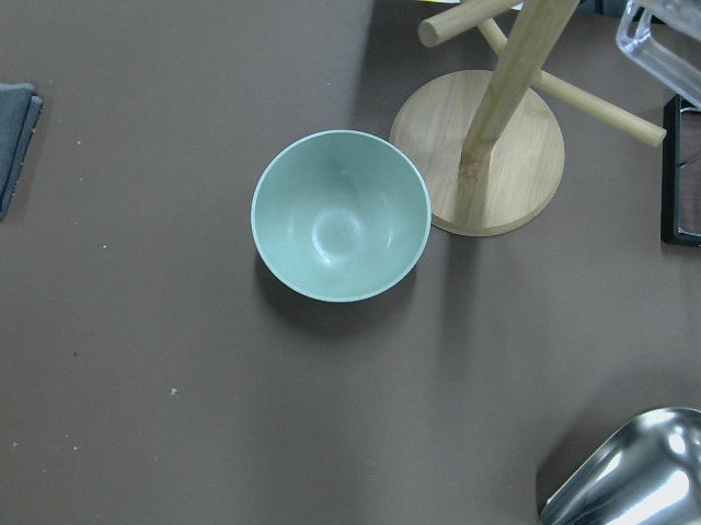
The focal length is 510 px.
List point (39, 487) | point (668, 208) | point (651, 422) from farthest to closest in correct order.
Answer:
1. point (668, 208)
2. point (39, 487)
3. point (651, 422)

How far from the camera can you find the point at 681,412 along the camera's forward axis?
0.369 m

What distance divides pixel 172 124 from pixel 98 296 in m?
0.166

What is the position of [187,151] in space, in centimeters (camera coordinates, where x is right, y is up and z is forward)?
(-14.7, 9.8, 45.4)

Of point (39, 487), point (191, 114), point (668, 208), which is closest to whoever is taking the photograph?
point (39, 487)

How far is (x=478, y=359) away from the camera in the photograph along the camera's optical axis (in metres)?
0.410

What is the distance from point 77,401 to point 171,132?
0.798ft

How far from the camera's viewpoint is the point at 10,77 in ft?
1.556

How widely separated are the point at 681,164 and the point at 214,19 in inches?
17.27

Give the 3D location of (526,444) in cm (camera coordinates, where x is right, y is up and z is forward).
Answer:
(13.6, -14.4, 39.6)

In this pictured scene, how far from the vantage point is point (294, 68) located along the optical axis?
0.469 metres

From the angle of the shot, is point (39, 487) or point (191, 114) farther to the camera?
point (191, 114)

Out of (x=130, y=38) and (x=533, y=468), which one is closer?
(x=533, y=468)

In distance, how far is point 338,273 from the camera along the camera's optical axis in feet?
1.362

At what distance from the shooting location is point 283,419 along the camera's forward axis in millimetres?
404

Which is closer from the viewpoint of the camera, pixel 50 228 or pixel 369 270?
pixel 369 270

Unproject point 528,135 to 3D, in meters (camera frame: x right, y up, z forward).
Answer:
(0.152, 0.109, 0.437)

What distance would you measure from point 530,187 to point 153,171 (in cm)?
32.9

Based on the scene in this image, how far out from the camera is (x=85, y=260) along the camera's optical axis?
43.6 centimetres

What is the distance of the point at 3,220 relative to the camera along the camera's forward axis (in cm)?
44.5

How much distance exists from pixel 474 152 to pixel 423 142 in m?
0.047

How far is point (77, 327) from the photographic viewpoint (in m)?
0.424

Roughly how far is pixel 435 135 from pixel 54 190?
0.340 m
